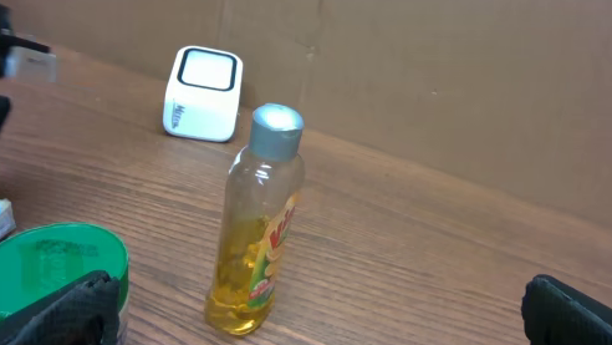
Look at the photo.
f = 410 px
Horizontal alignment with the yellow bottle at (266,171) requires moving which way, left or right?
Left
How far is the yellow bottle beyond where the jaws currently end, along the gripper axis (centimetres)?
14.0 centimetres
